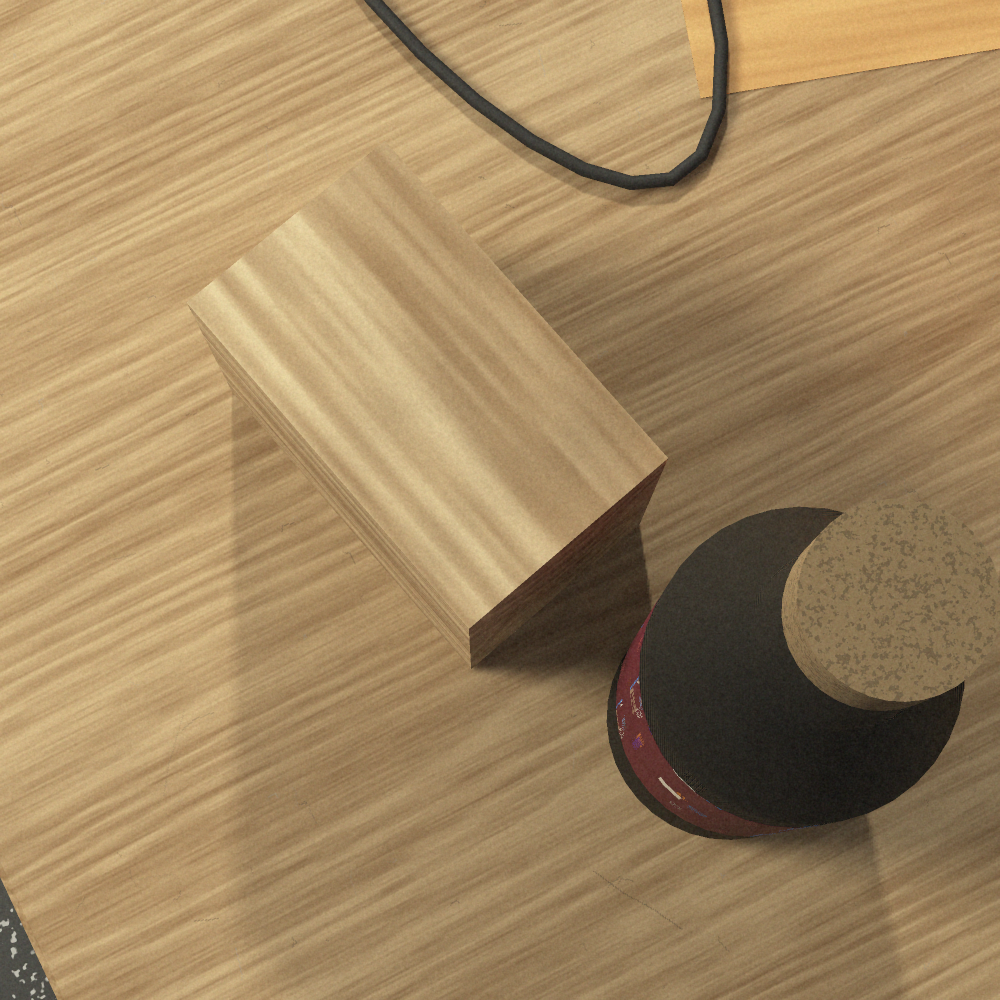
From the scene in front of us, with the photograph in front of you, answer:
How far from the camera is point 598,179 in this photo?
0.567 m

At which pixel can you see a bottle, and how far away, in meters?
(803, 667), 0.331 meters

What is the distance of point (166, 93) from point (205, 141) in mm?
17

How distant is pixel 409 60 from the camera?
0.576 metres

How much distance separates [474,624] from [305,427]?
0.056 meters

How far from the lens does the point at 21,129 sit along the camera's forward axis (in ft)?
1.875

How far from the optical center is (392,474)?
46.8 cm

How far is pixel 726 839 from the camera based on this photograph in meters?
0.540

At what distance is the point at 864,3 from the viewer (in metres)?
0.579

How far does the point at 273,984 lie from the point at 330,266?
18.0 cm

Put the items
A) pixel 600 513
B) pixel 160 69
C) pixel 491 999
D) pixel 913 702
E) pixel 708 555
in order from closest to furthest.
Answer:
pixel 913 702 < pixel 708 555 < pixel 600 513 < pixel 491 999 < pixel 160 69

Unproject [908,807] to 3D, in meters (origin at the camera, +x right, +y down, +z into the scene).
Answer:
(0.102, 0.077, 0.542)

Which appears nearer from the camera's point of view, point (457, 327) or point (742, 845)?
point (457, 327)

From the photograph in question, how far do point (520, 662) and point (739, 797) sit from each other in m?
0.152

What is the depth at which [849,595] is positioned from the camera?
0.318 m

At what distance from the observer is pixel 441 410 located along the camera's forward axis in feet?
1.542

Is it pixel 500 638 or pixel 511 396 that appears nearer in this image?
pixel 511 396

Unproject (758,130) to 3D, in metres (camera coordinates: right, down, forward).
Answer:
(0.068, -0.097, 0.573)
